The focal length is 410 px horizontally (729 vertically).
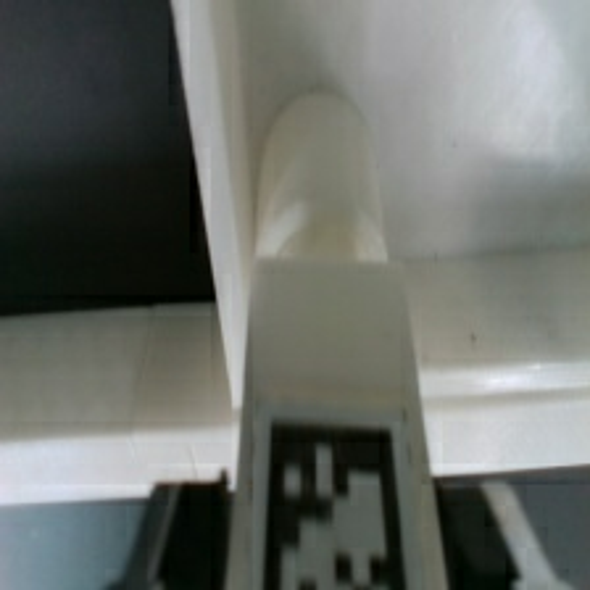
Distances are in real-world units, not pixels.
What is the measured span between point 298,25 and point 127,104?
0.05 m

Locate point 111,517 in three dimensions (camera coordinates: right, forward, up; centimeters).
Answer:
(-9.0, 20.0, -6.1)

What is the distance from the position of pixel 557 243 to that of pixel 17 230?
0.17 meters

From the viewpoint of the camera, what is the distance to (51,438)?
0.393ft

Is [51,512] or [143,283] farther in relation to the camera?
[51,512]

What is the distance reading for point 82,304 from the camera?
0.462ft

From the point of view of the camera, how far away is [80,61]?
0.350ft

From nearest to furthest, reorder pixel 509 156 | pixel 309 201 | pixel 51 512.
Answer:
1. pixel 309 201
2. pixel 509 156
3. pixel 51 512

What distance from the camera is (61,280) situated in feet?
0.45

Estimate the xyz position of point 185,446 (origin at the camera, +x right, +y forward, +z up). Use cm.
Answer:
(-3.3, 12.3, -2.6)

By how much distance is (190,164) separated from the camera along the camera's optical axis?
11.9 cm

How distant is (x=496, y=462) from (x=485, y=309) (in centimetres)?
2.9

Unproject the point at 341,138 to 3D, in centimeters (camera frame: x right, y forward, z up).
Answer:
(1.0, 10.3, 2.1)

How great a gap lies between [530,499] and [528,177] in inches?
4.42

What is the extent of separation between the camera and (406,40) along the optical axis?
104 millimetres

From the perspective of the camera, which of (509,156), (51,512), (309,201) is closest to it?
(309,201)

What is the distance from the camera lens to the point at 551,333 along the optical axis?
0.383 ft

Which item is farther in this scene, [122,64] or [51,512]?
[51,512]

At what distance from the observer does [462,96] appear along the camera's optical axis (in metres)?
0.11

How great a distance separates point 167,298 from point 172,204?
0.02m

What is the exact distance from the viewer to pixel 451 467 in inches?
5.12

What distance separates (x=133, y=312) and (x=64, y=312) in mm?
26
